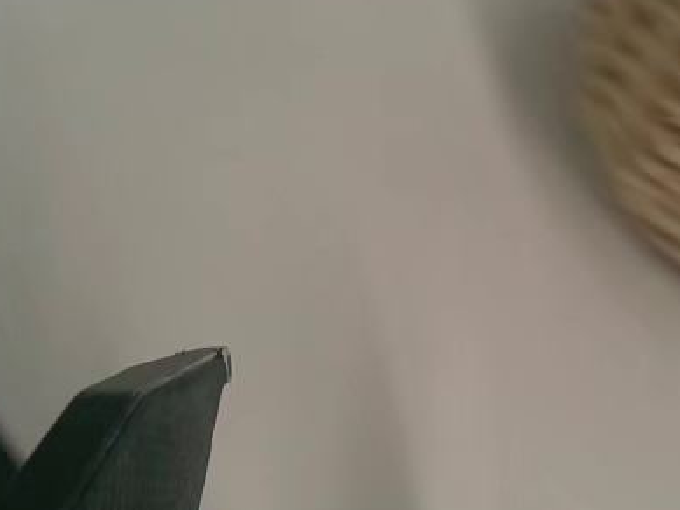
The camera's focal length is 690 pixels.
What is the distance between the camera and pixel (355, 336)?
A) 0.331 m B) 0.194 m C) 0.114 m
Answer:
B
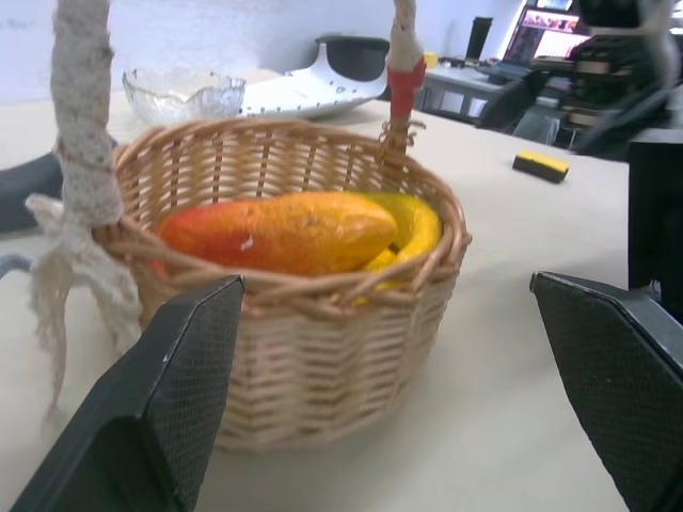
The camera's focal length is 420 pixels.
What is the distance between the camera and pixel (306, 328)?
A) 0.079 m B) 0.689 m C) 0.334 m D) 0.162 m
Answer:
D
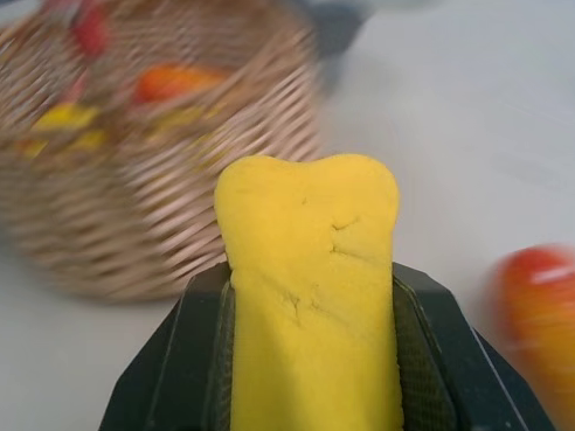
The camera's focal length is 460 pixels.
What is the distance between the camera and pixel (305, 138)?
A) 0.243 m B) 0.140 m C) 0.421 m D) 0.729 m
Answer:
A
